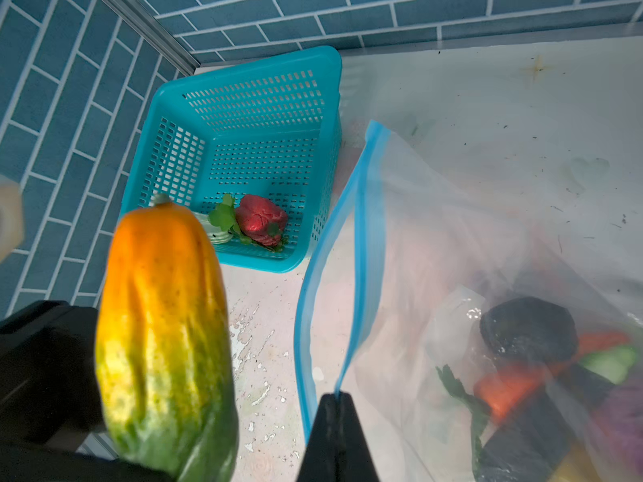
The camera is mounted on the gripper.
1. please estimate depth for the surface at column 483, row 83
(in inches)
Looks like 14.0 in.
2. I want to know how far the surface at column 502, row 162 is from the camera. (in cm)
32.3 cm or so.
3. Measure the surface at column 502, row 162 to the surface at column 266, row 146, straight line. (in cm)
Somewhere around 36.7 cm.
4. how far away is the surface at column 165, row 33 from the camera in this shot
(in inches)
Approximately 23.9 in.
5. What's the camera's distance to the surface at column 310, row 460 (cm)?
Estimated at 6.4 cm.
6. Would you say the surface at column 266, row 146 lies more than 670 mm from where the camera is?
No
